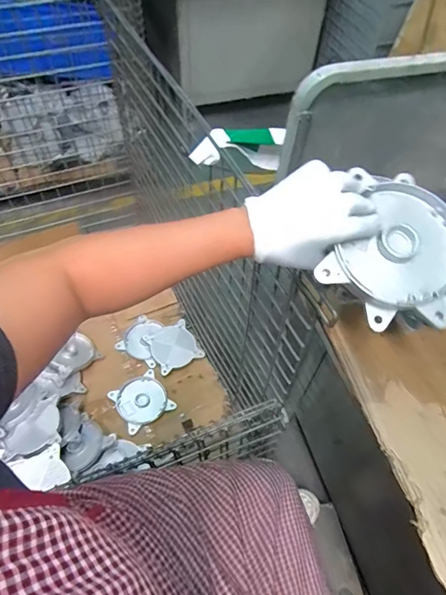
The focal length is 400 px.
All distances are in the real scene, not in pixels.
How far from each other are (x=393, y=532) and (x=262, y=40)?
200.4cm

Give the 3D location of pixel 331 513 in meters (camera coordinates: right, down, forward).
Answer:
(0.275, 0.549, 1.024)

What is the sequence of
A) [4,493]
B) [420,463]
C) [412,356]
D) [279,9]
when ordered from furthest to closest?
[279,9]
[412,356]
[420,463]
[4,493]

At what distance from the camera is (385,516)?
92.5cm

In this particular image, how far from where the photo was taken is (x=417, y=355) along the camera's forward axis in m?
0.530

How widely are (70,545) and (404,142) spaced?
2.217 feet

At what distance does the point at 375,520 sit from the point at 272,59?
199.3cm

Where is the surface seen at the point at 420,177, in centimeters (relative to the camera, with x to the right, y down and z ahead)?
(33.2, -20.2, 67.9)

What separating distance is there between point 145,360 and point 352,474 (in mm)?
641

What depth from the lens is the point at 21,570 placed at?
0.190 metres

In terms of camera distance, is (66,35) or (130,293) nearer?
(130,293)

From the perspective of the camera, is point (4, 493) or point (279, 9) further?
point (279, 9)

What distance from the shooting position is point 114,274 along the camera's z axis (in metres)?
0.389

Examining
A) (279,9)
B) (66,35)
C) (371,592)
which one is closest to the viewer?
(371,592)

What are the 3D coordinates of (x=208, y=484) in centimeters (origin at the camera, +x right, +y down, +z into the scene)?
(-2.0, 25.9, 55.7)

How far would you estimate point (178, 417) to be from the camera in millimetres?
1139

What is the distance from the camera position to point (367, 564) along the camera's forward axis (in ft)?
3.047

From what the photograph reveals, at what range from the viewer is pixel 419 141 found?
2.102 feet

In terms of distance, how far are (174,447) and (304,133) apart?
575 millimetres

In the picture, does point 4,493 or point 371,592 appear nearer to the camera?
point 4,493

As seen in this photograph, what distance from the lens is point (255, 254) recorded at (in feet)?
1.434

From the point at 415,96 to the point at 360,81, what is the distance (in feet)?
0.379

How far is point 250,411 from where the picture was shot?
2.570 ft
